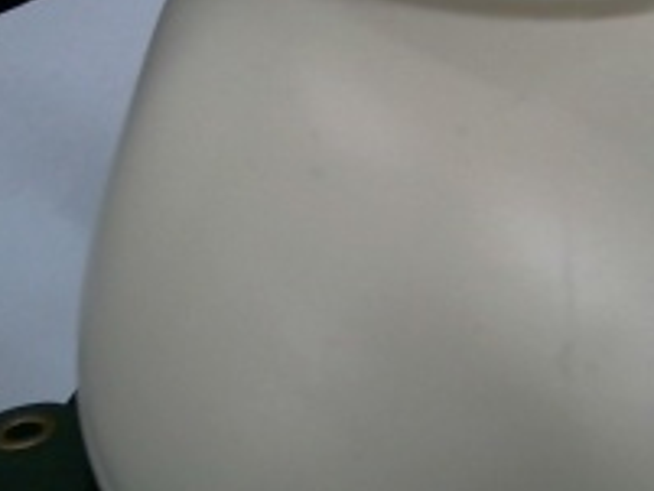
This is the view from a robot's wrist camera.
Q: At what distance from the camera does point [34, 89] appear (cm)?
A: It's 46.1 cm away.
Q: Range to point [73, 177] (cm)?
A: Its depth is about 41.1 cm.
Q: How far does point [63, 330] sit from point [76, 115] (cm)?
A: Roughly 15.9 cm in a straight line.
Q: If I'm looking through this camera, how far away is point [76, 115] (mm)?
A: It's roughly 444 mm from the lens.
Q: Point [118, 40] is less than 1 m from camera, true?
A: Yes.
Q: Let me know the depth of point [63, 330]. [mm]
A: Around 346 mm.
